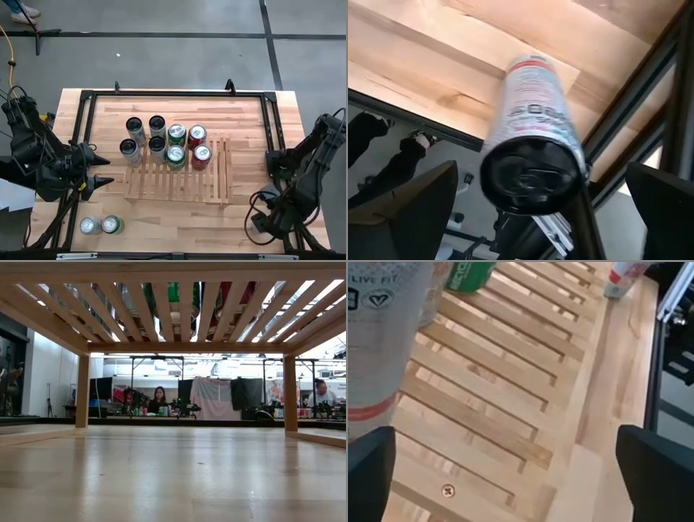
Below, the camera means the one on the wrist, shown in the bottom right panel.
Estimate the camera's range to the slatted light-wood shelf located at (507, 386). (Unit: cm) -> It's about 29.6 cm away.
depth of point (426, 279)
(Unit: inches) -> Somewhere near 5.1 in.
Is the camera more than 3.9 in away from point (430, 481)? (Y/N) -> Y
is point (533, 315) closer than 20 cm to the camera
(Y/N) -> N
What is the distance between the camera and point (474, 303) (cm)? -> Around 32.1 cm.
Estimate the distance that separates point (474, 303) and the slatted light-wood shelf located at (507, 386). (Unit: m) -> Around 0.083 m, point to point.
